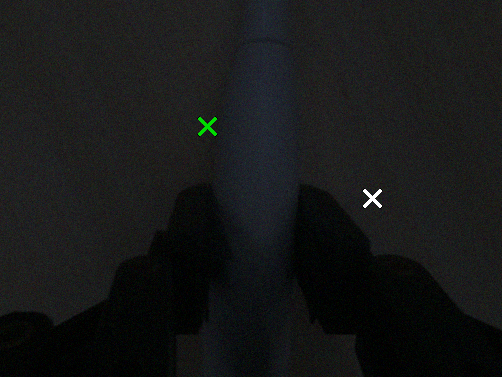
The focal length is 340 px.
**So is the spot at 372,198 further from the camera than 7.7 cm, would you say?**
yes

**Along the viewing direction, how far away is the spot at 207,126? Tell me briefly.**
The spot at 207,126 is at a depth of 11.3 cm.

